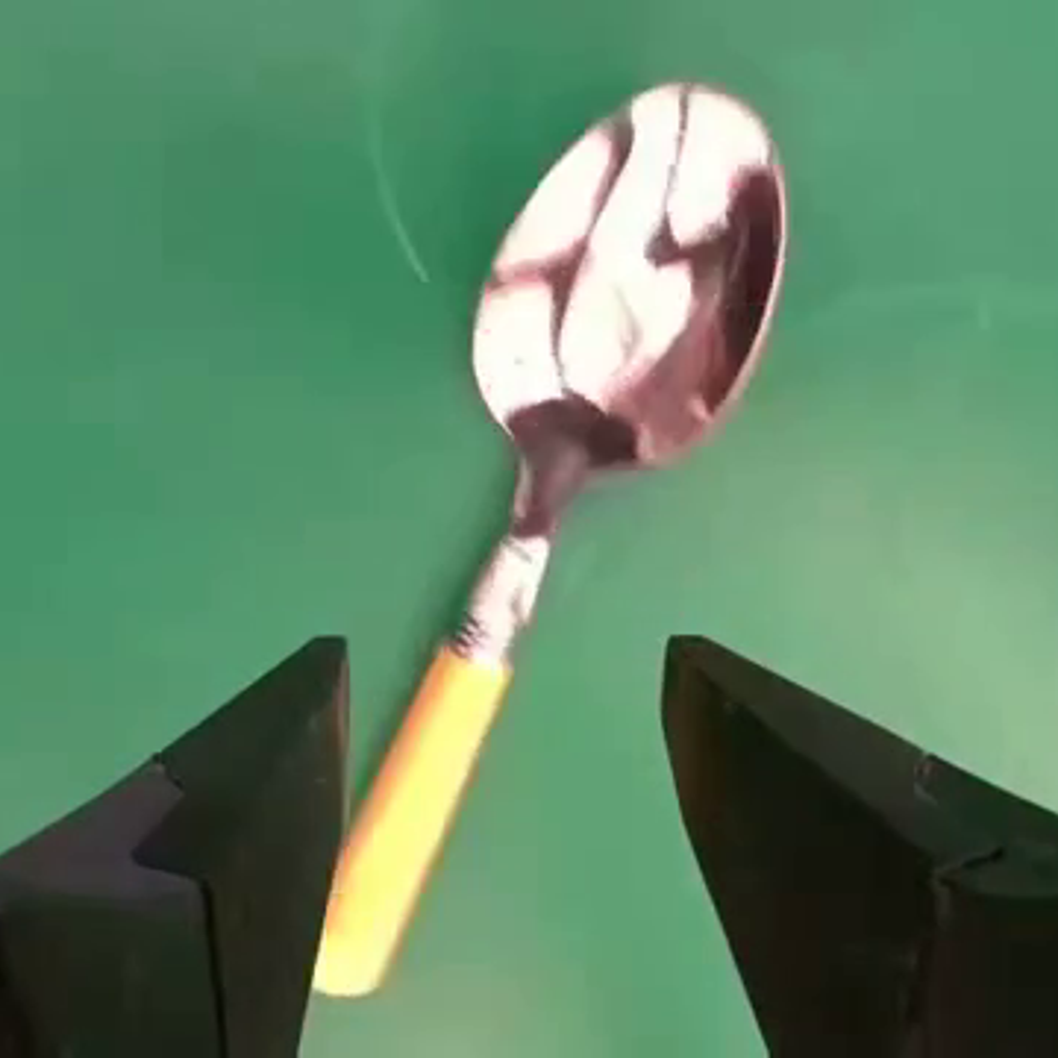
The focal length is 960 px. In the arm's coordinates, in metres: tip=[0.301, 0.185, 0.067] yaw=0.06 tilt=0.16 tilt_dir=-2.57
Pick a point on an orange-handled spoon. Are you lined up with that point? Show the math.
Orange-handled spoon: pixel (515, 559)
Spot straight below the gripper: (551, 489)
Offset right in the picture ≈ -0.006 m
Offset up in the picture ≈ -0.017 m
Picture right, in the arm's axes = (cos(yaw), sin(yaw)) = (cos(0.06), sin(0.06)) = (0.998, 0.060)
Picture up, in the arm's axes = (-sin(yaw), cos(yaw)) = (-0.060, 0.998)
Move = offset right · picture right + offset up · picture up = -0.006 · (0.998, 0.060) + (-0.017) · (-0.060, 0.998) = (-0.005, -0.017) m
New position = tip + move = (0.301, 0.185) + (-0.005, -0.017) = (0.296, 0.168) m
Distance to move = √((-0.005)² + (-0.017)²) = 0.018 m
Lined up (within 0.02 m)? 0.018 < 0.02, so yes
